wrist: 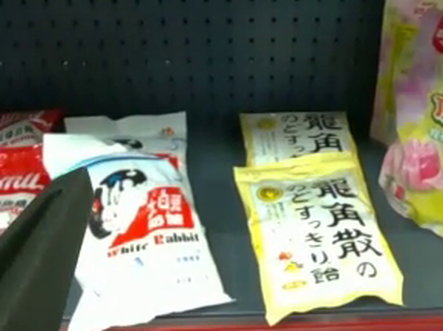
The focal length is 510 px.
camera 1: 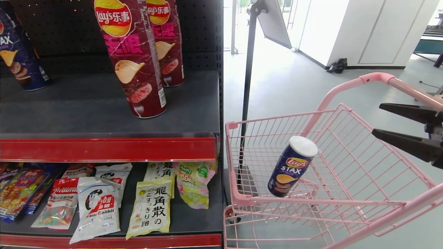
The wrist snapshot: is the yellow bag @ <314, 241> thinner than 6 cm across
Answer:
No
